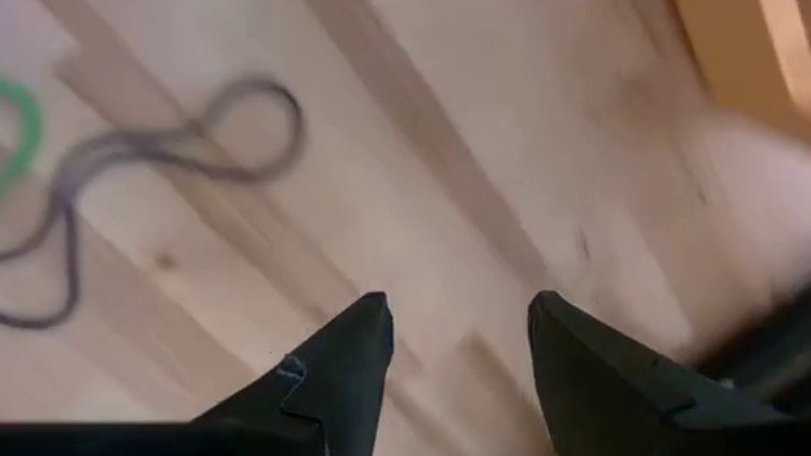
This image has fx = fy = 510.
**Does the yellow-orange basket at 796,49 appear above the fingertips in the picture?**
Yes

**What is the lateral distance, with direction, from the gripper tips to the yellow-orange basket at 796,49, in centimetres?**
Right by 10.0 cm

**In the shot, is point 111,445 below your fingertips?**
Yes

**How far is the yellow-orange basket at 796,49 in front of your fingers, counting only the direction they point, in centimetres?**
6.1 cm

